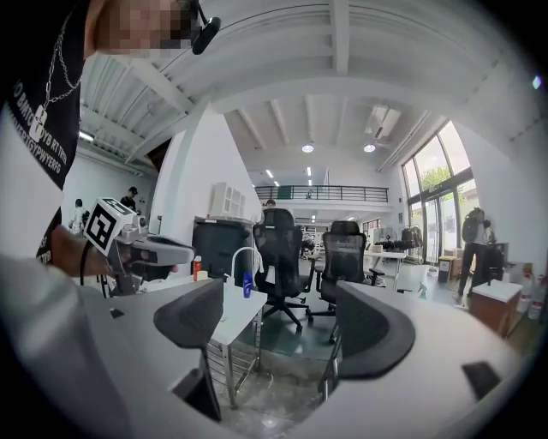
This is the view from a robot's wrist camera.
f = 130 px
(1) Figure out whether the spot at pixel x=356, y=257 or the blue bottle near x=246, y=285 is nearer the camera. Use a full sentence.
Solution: Of the blue bottle near x=246, y=285 and the spot at pixel x=356, y=257, the one in front from the camera's view is the blue bottle near x=246, y=285.
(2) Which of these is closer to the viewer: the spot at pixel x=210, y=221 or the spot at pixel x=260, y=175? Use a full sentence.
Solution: Between the spot at pixel x=210, y=221 and the spot at pixel x=260, y=175, the one closer to the camera is the spot at pixel x=210, y=221.
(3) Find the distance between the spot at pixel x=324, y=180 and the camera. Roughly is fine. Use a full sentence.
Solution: Measured from the camera, the spot at pixel x=324, y=180 is 657 cm away.
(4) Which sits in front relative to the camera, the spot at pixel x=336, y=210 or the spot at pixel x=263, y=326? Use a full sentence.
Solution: Of the spot at pixel x=263, y=326 and the spot at pixel x=336, y=210, the one nearer the lens is the spot at pixel x=263, y=326.
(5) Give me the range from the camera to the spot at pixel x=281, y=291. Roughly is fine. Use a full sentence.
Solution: The spot at pixel x=281, y=291 lies at roughly 105 cm from the camera.
